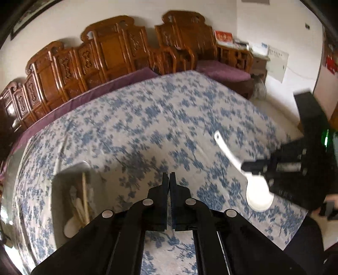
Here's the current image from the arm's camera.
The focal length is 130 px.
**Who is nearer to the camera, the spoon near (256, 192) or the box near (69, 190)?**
The spoon.

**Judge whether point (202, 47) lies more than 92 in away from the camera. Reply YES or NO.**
NO.

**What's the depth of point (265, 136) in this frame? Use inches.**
11.9 in.

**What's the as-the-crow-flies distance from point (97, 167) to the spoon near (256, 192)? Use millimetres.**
346 mm.

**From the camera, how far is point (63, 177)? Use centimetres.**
22.1 cm.

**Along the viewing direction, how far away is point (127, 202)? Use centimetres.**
22.6 cm.

